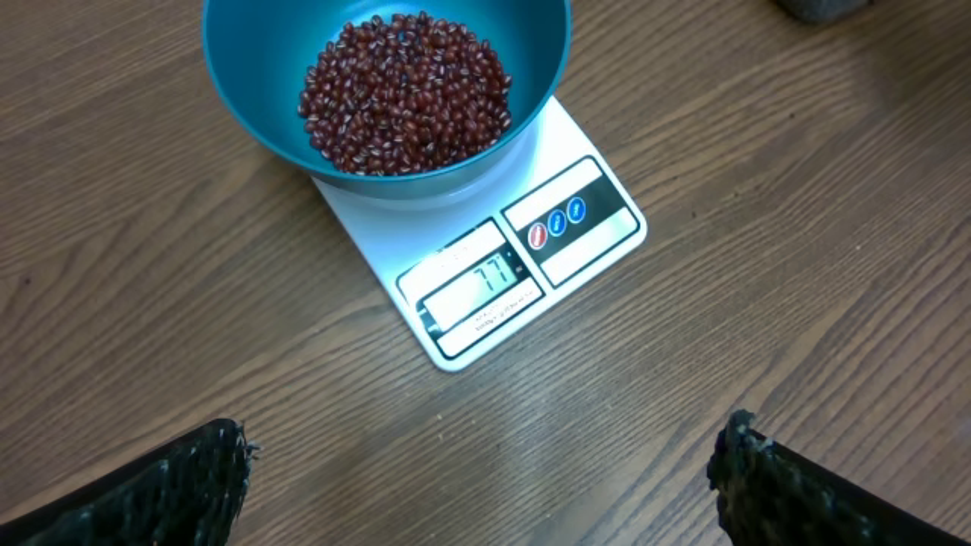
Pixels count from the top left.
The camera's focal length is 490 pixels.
**Question:** Estimate depth: the blue bowl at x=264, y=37. (in inches) Answer in a sentence.
**Answer:** I'd estimate 9.9 inches.

**Question:** would 4 inches of forward travel leave the gripper short of the white scale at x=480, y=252
Return a boolean.
**Answer:** true

**Question:** Left or right: which way must the jaws travel to line up with the blue bowl? Answer in a sentence.
**Answer:** That's left.

**Question:** In the wrist image, what vertical offset does the blue bowl have from the end effector's pointing axis, in inches? Tell me briefly.
**Answer:** 2.8 inches up relative to the gripper axis.

**Question:** Is the arm lined up on the white scale, give or take 0.9 inches? Return a boolean.
**Answer:** false

